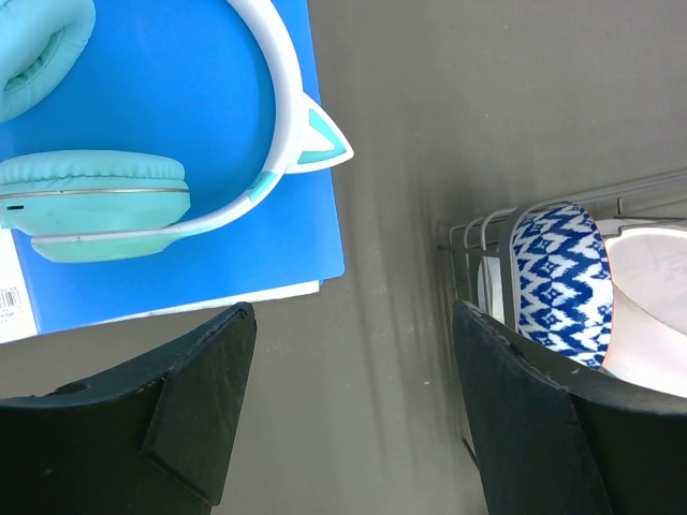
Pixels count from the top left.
Query: Pixel column 474, row 98 is how far from the camera? I need it in cm. No need to be exact. Digits only.
Result: 33
Query: Given 40 centimeters, is pixel column 502, row 240 nearer the camera than that? True or false?
Result: true
Query: Along the viewing direction, how far away is pixel column 520, row 469? I need it in cm. No need to be exact. Digits only.
Result: 9
